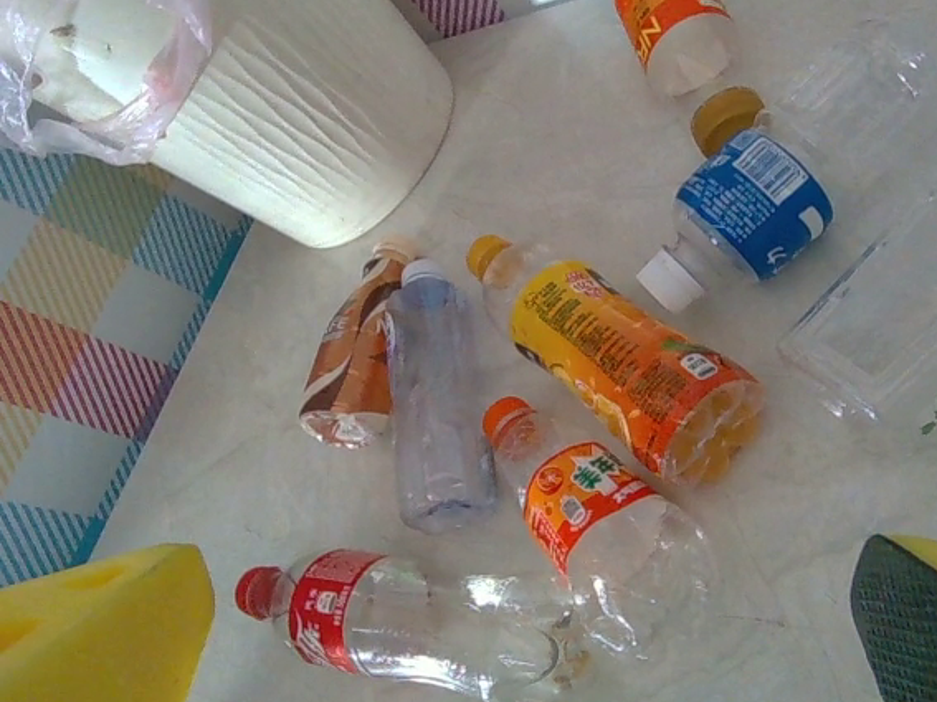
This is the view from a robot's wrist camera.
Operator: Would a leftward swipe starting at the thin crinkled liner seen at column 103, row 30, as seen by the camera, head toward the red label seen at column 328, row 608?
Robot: no
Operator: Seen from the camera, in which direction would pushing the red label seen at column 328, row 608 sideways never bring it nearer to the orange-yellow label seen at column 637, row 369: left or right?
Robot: left
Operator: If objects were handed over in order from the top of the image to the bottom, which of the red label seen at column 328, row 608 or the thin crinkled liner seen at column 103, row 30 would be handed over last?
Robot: the red label
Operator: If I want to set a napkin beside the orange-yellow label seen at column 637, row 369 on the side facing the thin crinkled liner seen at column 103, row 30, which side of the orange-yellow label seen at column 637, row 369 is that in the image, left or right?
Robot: left
